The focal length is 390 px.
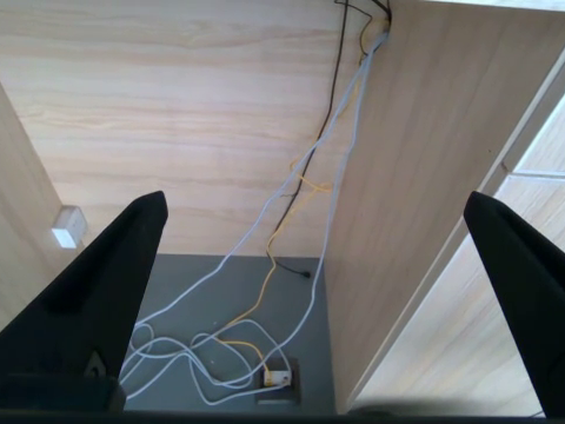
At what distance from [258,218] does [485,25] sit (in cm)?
75.7

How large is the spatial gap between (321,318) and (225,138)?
52.6 centimetres

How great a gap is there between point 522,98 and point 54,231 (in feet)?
3.273

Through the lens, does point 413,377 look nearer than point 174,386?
Yes

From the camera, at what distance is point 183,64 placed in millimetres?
771

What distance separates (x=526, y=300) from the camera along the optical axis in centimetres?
9.4

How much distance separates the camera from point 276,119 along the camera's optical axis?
0.850m

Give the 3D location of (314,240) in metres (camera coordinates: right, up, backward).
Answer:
(0.090, -0.085, -1.115)

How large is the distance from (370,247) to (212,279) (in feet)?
1.792

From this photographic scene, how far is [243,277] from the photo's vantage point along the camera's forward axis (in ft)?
3.681

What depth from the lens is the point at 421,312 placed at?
0.503 meters

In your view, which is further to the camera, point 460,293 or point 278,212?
point 278,212

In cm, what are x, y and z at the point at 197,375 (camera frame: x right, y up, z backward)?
(-20.5, -39.6, -96.7)

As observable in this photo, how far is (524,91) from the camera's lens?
1.016ft

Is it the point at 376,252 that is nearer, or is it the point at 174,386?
the point at 376,252

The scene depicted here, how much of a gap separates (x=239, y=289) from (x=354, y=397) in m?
0.446

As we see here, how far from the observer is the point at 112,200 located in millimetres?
1028

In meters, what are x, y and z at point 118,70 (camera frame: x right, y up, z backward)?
(-0.312, 0.268, -0.782)

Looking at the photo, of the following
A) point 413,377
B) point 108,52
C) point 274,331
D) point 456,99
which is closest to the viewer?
point 456,99

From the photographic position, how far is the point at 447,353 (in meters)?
0.599

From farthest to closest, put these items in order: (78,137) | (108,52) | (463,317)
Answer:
(78,137), (108,52), (463,317)

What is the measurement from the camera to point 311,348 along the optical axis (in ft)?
3.310

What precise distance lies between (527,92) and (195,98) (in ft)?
2.110
